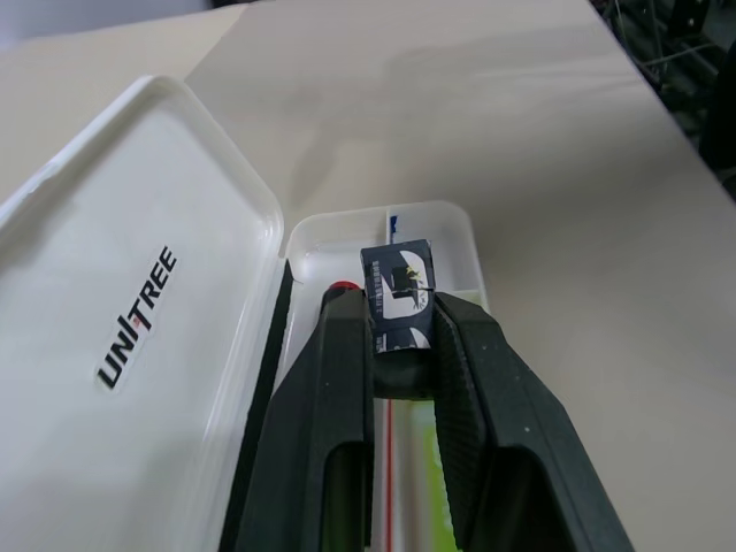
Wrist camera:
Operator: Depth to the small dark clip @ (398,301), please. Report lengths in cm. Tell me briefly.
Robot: Close to 9.5 centimetres.
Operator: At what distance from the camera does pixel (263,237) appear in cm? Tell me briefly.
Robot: Approximately 22.0 centimetres.
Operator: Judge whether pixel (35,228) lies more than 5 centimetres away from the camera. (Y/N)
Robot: Y
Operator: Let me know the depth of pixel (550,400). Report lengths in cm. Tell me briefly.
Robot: About 6.5 centimetres.
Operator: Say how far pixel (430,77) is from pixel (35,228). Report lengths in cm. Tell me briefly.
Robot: approx 32.0 centimetres
